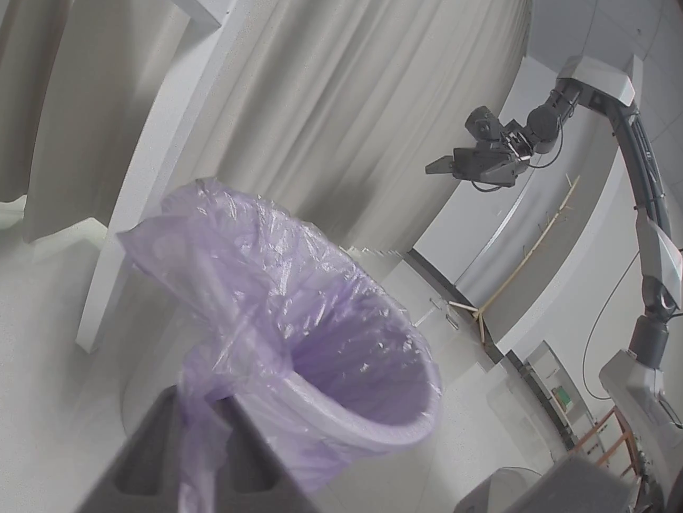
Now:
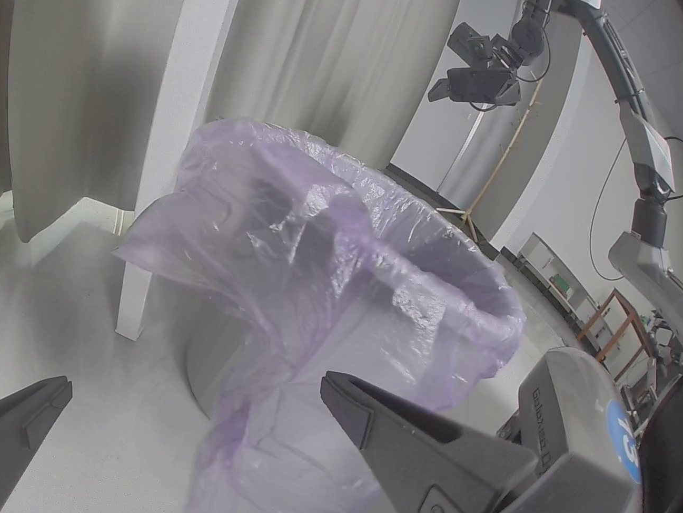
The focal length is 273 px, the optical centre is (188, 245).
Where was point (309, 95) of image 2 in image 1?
[331, 167]
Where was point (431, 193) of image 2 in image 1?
[448, 286]
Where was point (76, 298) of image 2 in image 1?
[54, 302]
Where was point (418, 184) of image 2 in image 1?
[436, 274]
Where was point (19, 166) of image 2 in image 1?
[37, 175]
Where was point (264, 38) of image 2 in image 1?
[283, 107]
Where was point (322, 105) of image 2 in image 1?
[342, 179]
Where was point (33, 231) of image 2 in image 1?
[37, 234]
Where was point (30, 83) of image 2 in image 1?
[58, 112]
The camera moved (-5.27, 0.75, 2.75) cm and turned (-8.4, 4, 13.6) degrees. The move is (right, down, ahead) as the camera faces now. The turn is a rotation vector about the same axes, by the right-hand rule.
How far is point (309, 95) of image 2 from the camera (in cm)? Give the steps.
Match in image 1: (331, 167)
Lens distortion: too large to triangulate
Estimated depth ≈ 66.9 cm
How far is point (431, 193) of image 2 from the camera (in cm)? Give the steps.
Match in image 1: (448, 286)
Lens distortion: too large to triangulate
Estimated depth ≈ 193.4 cm
